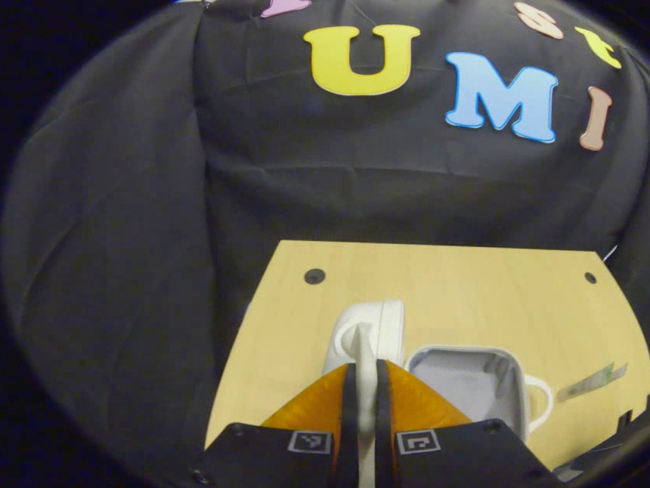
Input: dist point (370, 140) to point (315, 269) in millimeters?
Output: ~528 mm
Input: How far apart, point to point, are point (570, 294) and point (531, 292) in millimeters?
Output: ~191 mm
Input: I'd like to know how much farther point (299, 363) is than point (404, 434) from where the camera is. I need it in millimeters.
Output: ~439 mm
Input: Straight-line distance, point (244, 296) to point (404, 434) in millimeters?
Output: ~1561 mm
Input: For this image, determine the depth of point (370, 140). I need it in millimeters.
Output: ~782 mm
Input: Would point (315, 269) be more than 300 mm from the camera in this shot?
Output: Yes
